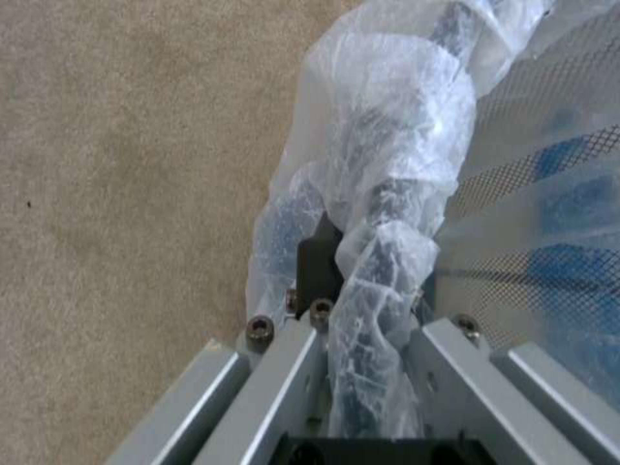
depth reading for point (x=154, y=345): 34.0 centimeters
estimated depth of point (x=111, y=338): 32.8 centimeters
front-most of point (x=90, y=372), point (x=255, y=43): point (x=90, y=372)
